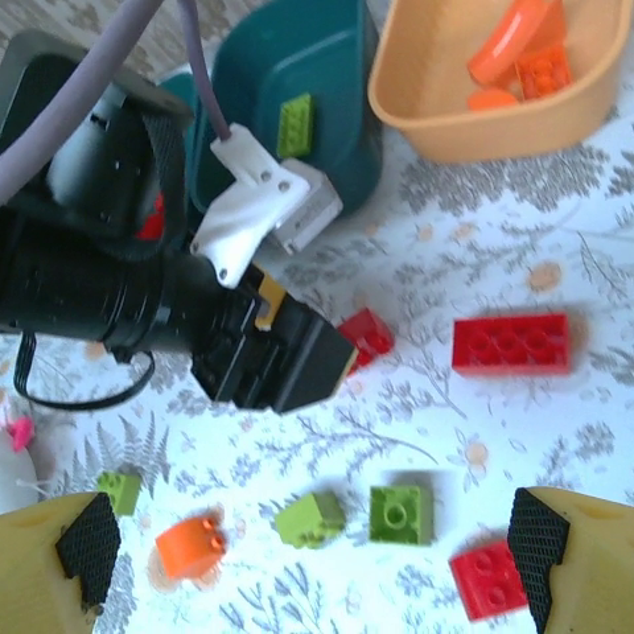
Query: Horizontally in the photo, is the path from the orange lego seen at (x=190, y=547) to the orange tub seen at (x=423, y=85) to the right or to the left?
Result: right
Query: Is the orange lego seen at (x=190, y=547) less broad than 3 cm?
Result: nope
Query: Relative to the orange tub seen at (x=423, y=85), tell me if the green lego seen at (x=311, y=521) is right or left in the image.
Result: left
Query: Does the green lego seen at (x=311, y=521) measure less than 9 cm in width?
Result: yep
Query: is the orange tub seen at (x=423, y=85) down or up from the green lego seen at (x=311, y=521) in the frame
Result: up
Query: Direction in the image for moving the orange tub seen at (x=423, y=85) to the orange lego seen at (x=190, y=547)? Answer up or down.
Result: down
